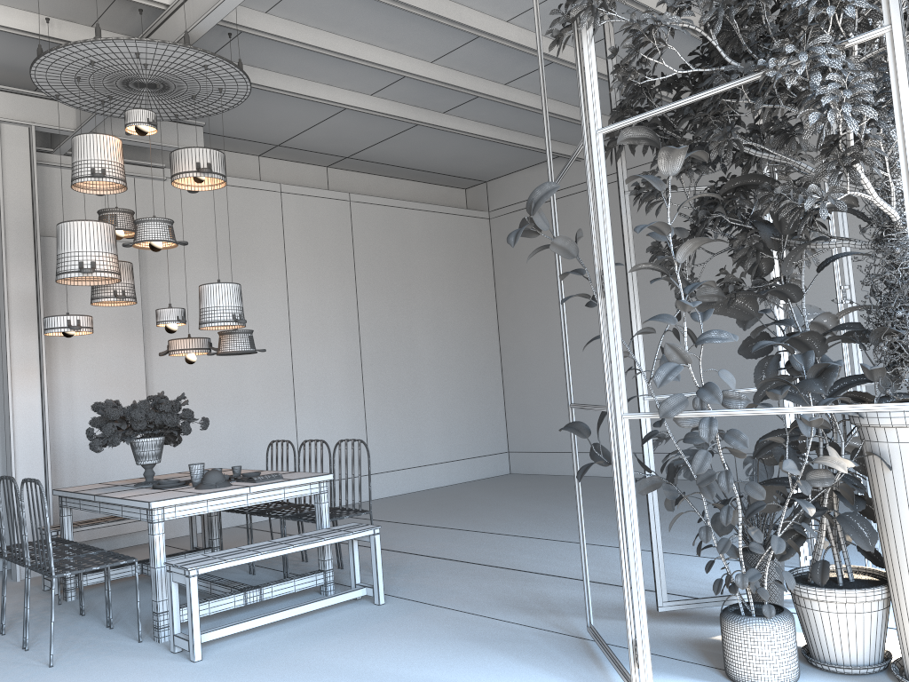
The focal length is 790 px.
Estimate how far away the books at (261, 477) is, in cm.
516.3
